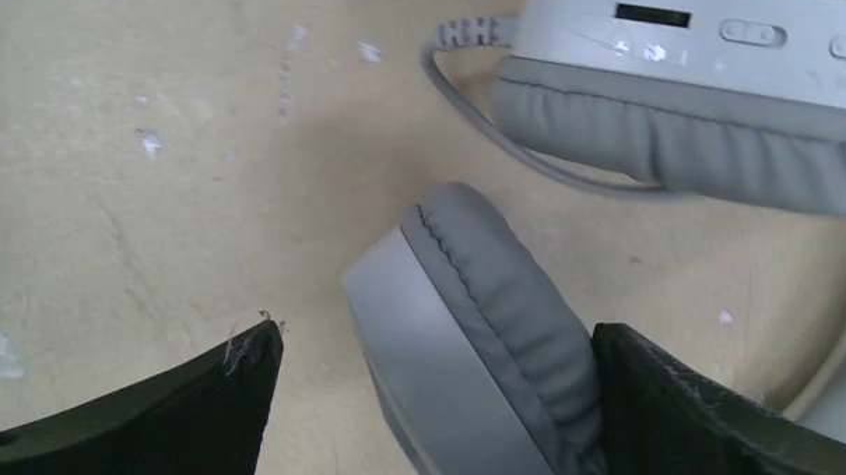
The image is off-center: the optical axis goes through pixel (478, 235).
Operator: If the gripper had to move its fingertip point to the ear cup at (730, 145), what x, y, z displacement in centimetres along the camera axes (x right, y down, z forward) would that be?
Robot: 5.9, -4.3, -2.7
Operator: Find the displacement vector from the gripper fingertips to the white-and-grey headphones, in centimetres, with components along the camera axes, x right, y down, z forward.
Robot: 5.9, -5.6, -3.1
